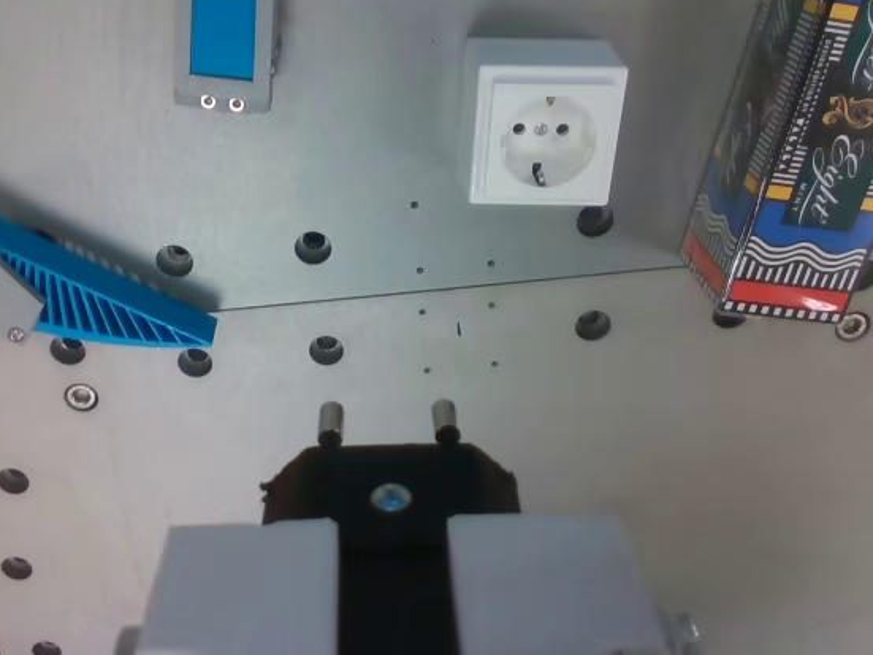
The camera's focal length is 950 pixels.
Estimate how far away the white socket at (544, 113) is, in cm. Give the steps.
True size ≈ 7.3 cm
Edges: (543, 203), (545, 39)
Size in pixels = √((545 - 543)² + (203 - 39)²) = 164 px
Distance = focal length × true size / size in pixels = 950 × 7.3 / 164 = 42.3 cm
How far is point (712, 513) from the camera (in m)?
0.567
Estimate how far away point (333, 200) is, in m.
0.468
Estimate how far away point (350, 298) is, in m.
0.494
